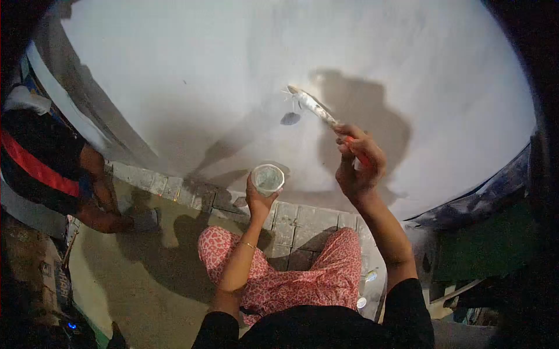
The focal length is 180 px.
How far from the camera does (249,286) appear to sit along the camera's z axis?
0.425 meters

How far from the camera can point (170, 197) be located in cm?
89.7

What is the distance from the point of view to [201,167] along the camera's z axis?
2.497 ft

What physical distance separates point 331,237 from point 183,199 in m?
0.780

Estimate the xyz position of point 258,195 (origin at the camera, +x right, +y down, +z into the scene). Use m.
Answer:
(-0.031, 0.050, 0.481)

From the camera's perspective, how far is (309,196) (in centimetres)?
89.3

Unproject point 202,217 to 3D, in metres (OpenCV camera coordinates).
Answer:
(-0.348, 0.216, 0.866)

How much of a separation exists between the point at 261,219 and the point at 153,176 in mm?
865

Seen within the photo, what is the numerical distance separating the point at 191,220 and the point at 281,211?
473 mm

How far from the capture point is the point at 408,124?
303mm

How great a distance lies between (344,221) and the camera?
0.852 metres

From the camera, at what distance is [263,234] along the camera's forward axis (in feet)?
2.781

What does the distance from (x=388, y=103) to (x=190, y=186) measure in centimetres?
98.6

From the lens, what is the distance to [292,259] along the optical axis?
78.1 cm

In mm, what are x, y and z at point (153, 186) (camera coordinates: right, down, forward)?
(-700, 64, 912)

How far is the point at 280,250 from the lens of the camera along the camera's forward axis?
2.641 ft
